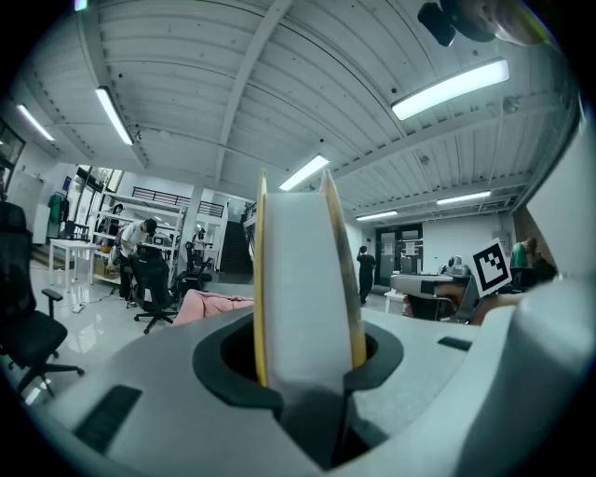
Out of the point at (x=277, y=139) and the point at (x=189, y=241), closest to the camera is the point at (x=277, y=139).
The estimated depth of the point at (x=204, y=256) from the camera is 4.31m.
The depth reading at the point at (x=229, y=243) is 5.15m.
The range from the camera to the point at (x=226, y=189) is 3.14m.
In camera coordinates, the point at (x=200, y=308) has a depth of 0.71m.
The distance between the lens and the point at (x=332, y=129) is 1.59m.
